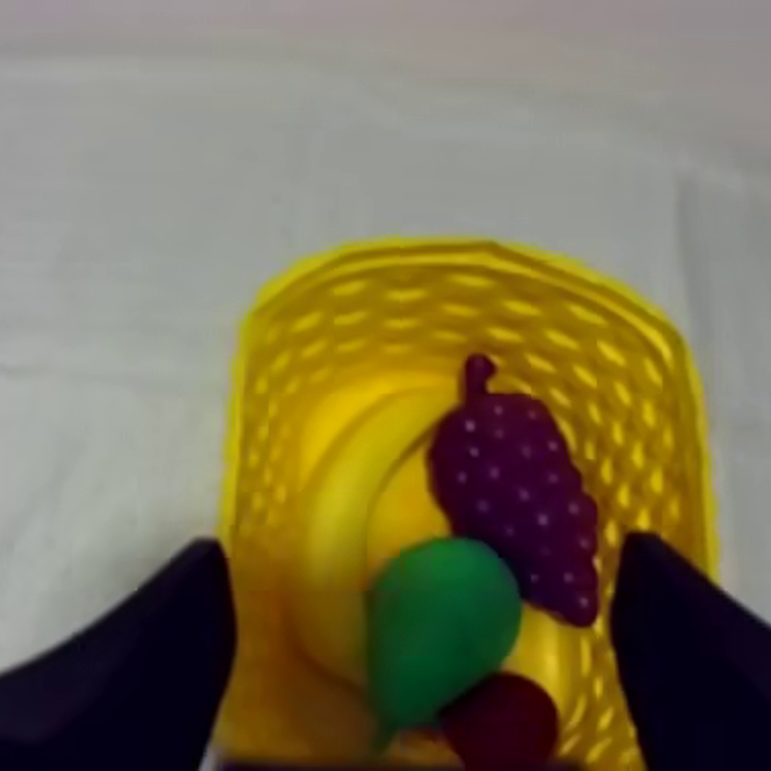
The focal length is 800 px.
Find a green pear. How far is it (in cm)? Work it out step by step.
Pixel: (441, 618)
Endpoints: (444, 538), (444, 704)
Size in the image = 704 - 538 = 166 px
True size ≈ 6.7 cm
Distance = focal length × true size / size in the image = 800 × 6.7 / 166 = 32.3 cm
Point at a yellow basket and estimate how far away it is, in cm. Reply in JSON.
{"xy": [357, 277], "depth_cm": 30.1}
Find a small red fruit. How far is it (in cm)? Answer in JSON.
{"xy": [499, 716], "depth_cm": 29.8}
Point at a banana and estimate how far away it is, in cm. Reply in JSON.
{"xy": [337, 513], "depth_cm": 34.8}
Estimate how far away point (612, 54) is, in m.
0.465
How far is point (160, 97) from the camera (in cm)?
43.6
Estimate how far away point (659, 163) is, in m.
0.506
